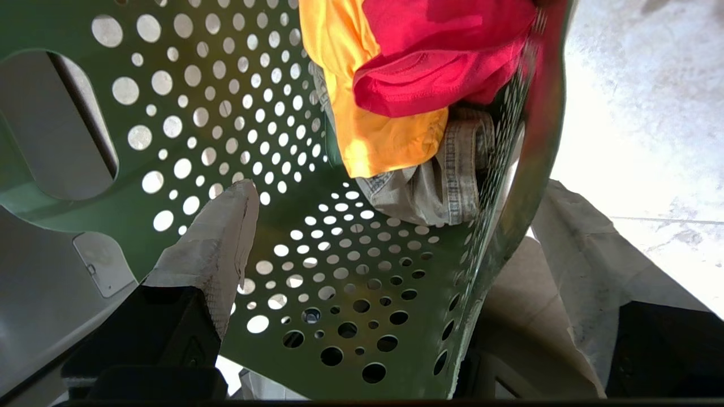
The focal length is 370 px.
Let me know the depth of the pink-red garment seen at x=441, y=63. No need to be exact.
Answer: The pink-red garment seen at x=441, y=63 sits 26 cm from the camera.
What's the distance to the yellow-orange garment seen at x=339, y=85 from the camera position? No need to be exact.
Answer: The camera is separated from the yellow-orange garment seen at x=339, y=85 by 34 cm.
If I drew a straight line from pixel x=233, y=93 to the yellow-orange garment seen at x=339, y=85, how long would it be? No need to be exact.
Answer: Between pixel x=233, y=93 and the yellow-orange garment seen at x=339, y=85, the distance is 10 cm.
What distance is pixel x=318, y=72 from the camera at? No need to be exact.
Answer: Measured from the camera, pixel x=318, y=72 is 42 cm away.
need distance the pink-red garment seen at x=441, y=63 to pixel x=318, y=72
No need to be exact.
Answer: Measured point to point, the pink-red garment seen at x=441, y=63 and pixel x=318, y=72 are 20 cm apart.
